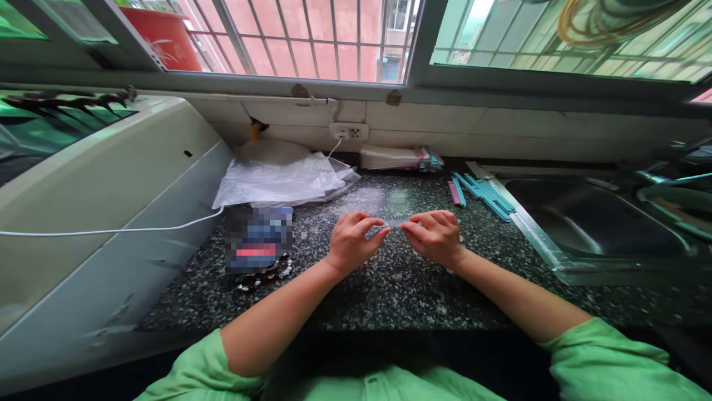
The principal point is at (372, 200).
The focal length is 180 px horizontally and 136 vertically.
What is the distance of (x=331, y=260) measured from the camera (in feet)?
0.83

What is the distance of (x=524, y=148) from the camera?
581 millimetres

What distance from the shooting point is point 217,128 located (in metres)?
0.50

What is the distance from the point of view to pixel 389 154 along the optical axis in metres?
0.51

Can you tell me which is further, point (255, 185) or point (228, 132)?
point (228, 132)

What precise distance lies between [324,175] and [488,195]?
0.44 metres

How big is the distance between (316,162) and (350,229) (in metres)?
0.33

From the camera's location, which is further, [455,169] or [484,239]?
[455,169]

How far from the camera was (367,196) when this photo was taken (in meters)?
0.46

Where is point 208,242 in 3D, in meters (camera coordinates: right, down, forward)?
(-0.319, 0.108, 0.342)

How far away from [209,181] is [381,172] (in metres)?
0.43

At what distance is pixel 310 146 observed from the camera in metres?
0.62

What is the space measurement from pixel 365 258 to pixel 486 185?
45.9 centimetres

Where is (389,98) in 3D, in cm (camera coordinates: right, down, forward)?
(4.5, -35.3, 45.6)

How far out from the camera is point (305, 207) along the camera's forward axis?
41.7cm

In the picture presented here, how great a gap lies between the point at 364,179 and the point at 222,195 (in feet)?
1.07

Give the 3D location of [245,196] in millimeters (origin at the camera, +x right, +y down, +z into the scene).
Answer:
(-258, -10, 356)

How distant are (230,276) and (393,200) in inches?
14.72

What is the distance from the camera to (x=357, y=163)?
558mm

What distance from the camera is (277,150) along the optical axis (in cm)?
52.4

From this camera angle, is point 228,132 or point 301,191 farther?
point 228,132
